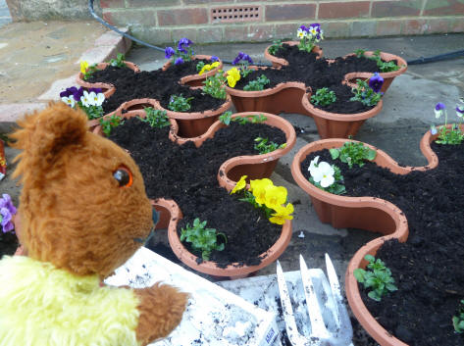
### What depth does the camera see the terracotta stacking pot located at (362, 220) at? Use a full sentence.
The z-distance from the camera to the terracotta stacking pot located at (362, 220) is 82.7cm.

